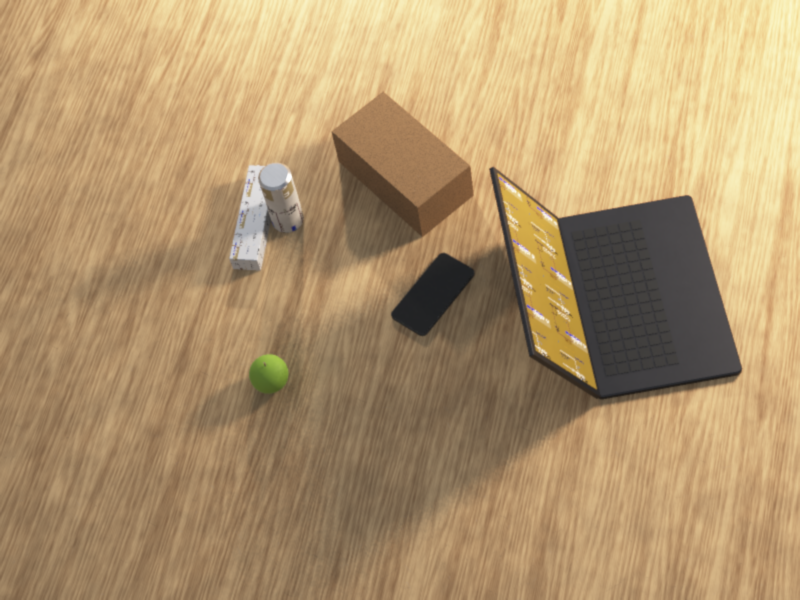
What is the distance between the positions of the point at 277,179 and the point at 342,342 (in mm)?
277

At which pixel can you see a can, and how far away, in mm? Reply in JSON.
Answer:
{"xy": [281, 197], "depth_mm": 2407}

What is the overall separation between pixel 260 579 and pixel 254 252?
54.2 cm

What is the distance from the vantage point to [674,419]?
7.426ft

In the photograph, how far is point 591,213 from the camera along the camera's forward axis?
8.017 feet

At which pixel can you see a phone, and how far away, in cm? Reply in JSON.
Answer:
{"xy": [432, 294], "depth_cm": 240.4}

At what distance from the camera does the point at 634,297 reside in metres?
2.358

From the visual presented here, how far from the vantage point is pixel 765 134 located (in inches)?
98.36

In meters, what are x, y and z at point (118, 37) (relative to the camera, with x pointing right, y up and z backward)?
(-0.511, 0.476, -2.749)

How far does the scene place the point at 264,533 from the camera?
88.25 inches

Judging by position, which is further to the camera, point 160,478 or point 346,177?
point 346,177

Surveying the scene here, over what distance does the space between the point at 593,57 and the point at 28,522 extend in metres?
1.215

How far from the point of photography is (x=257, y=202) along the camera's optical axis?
2.497 metres

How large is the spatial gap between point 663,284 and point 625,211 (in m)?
0.147

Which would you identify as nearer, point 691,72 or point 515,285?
point 515,285

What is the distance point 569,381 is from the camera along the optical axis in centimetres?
222.1

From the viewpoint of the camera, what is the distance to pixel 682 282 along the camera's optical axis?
2.364 m

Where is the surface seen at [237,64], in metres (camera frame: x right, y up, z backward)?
(-0.288, 0.418, -2.689)

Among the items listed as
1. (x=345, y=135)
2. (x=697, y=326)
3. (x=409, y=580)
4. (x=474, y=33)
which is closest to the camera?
(x=409, y=580)
